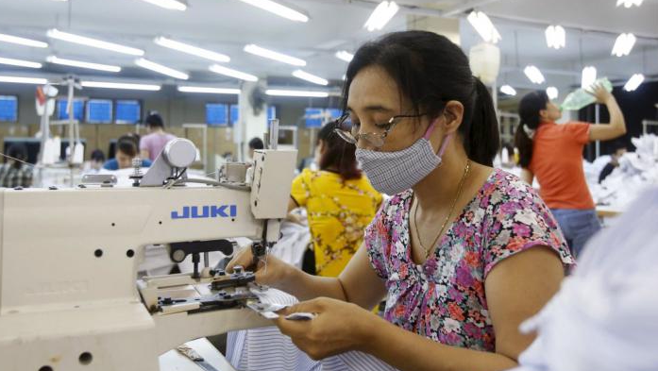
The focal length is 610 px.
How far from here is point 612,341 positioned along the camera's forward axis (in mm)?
371

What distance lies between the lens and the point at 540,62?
12084 mm

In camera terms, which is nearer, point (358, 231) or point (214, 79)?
point (358, 231)

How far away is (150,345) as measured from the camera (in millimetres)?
1121

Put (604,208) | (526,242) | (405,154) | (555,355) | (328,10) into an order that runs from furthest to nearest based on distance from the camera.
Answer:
(328,10), (604,208), (405,154), (526,242), (555,355)

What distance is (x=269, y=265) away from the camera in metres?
1.49

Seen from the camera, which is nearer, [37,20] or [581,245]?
[581,245]

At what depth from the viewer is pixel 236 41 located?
9886 mm

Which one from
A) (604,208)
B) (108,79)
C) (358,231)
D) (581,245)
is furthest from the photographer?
(108,79)

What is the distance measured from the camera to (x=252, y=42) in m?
10.0

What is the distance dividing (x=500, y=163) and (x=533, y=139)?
7.52ft

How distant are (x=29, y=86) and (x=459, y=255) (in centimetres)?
1446

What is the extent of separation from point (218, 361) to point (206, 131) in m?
11.2

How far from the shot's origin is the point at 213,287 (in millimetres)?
1377

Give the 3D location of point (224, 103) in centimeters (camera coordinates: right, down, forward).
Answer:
(-261, -205, 1538)

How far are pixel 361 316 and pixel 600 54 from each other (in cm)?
1197

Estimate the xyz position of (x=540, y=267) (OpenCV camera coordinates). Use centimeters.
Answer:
(37, 14, 105)

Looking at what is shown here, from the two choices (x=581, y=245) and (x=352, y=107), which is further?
(x=581, y=245)

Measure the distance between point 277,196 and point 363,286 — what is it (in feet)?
1.15

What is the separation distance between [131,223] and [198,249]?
0.54 feet

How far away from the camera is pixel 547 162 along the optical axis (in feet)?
12.3

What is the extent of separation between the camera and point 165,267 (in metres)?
3.09

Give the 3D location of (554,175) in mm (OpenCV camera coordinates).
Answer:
(1386, -64, 3707)
